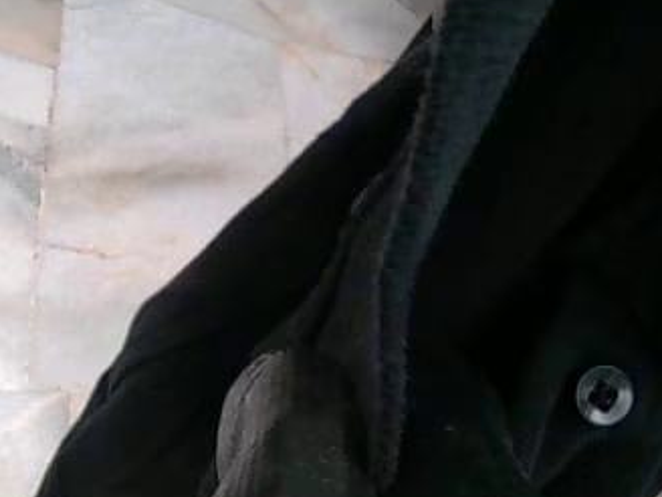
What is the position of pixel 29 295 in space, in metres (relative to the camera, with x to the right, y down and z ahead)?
(-0.332, 0.052, 0.884)

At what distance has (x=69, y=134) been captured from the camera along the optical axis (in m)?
1.046

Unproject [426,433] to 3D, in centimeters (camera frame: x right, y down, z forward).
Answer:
(0.8, 1.5, 6.7)

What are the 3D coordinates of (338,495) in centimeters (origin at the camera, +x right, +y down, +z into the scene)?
(0.1, 1.8, 5.9)

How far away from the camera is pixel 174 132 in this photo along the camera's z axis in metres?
1.111

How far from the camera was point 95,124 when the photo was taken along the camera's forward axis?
3.517 feet

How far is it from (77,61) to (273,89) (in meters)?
0.284

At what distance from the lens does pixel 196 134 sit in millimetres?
1124

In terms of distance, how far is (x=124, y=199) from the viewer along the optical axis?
3.316 feet

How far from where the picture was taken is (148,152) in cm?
107.4

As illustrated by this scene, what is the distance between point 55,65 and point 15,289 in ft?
1.223

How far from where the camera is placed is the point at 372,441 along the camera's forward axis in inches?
2.55

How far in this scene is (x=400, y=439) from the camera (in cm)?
6.6

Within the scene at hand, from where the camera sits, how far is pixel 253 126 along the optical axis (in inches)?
46.31
